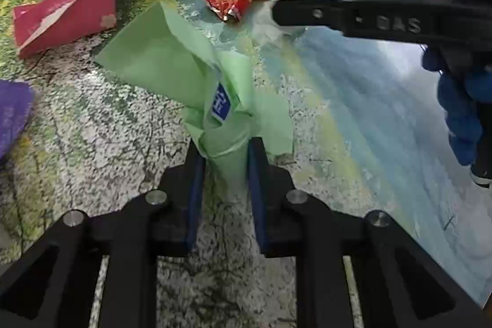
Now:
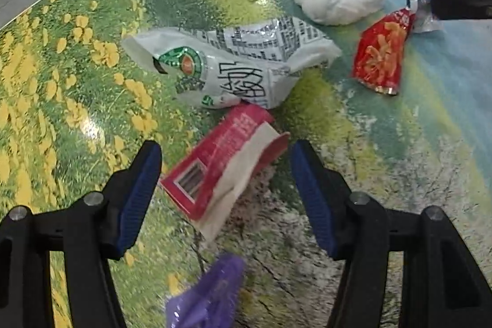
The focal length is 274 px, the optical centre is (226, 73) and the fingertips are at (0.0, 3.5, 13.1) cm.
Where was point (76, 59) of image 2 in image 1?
out of view
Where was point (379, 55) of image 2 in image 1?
out of view
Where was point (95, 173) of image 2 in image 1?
out of view
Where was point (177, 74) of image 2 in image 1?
out of view
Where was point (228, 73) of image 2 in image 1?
out of view
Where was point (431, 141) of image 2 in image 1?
[271, 74]
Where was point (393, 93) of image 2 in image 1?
[233, 16]
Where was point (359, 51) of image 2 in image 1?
out of view
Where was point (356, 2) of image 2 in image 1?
out of view
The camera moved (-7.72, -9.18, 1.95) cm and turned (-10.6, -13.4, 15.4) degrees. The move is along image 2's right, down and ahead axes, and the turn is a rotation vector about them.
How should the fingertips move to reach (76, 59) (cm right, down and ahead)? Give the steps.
Same point in image 1: out of view, so can't triangulate
Depth ≈ 20.6 cm
Right of the camera ≈ -12.7 cm
Down from the camera ≈ -1.2 cm
Offset = (right, down, depth) − fingertips = (-12.7, -1.2, 20.6) − (0.0, 3.5, 13.1) = (-12.7, -4.7, 7.5) cm
Between the fingers? no
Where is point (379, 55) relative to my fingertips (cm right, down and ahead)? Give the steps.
Same point in image 1: out of view, so can't triangulate
Depth ≈ 16.2 cm
Right of the camera ≈ 10.2 cm
Down from the camera ≈ -1.2 cm
Offset = (right, down, depth) − fingertips = (10.2, -1.2, 16.2) − (0.0, 3.5, 13.1) = (10.2, -4.7, 3.1) cm
Between the fingers? no
